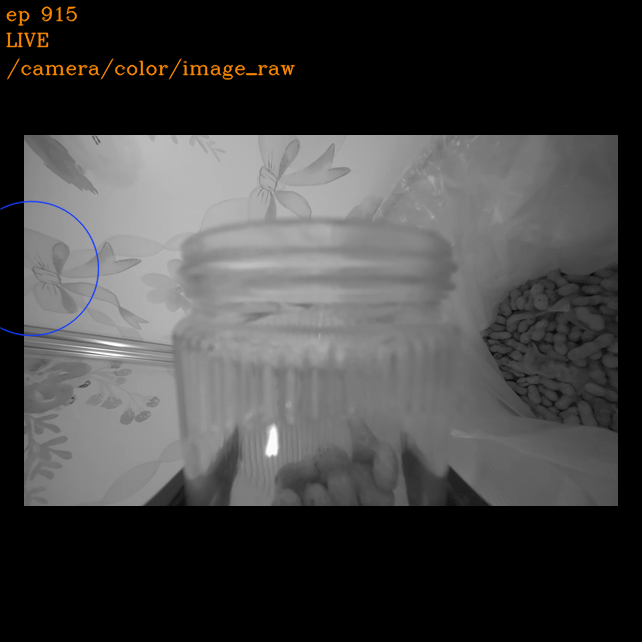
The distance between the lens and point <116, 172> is 294 millimeters.
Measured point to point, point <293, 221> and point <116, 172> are 261 millimeters apart.
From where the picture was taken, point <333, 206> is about 395 millimeters away.
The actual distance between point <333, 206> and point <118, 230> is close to 364 millimeters.
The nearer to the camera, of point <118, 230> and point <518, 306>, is point <518, 306>.
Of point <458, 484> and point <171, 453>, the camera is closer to point <458, 484>.
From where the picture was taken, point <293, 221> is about 395 millimeters away.
